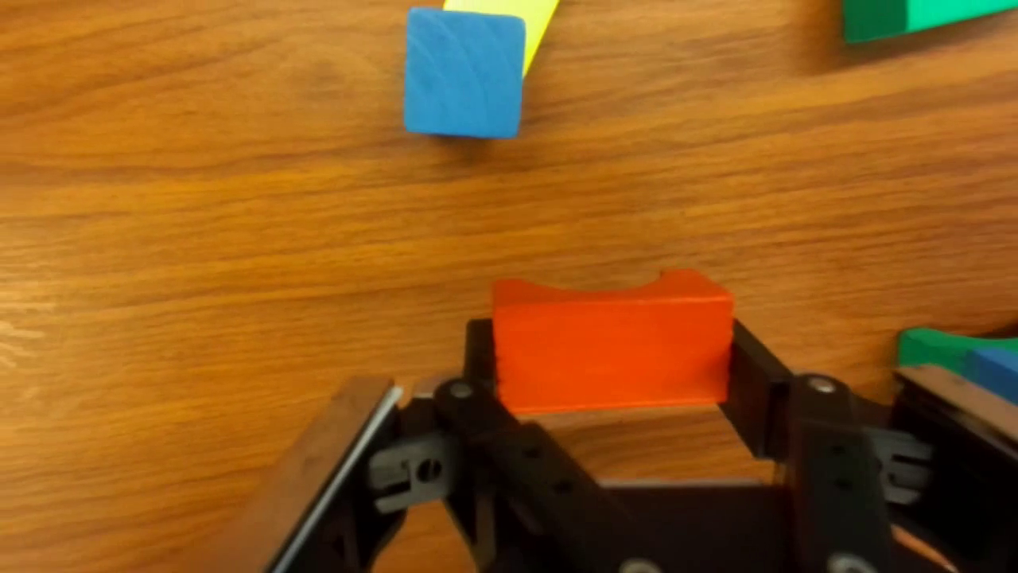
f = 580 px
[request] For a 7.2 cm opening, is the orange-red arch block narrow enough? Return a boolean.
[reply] True
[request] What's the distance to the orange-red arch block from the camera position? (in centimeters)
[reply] 14.5 cm
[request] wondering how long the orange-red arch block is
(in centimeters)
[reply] 5.9 cm
